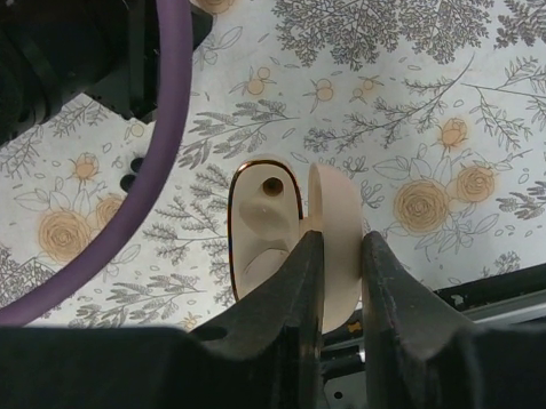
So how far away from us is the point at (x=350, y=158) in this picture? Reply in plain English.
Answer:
The point at (x=350, y=158) has a depth from the camera of 0.34 m.
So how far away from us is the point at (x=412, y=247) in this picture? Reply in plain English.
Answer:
The point at (x=412, y=247) has a depth from the camera of 0.35 m.
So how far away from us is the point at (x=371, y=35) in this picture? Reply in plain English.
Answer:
The point at (x=371, y=35) has a depth from the camera of 0.32 m.
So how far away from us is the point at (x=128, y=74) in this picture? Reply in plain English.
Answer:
The point at (x=128, y=74) has a depth from the camera of 0.24 m.
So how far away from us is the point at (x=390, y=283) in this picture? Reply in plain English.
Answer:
The point at (x=390, y=283) has a depth from the camera of 0.10 m.
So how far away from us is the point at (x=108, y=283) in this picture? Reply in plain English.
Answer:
The point at (x=108, y=283) has a depth from the camera of 0.39 m.
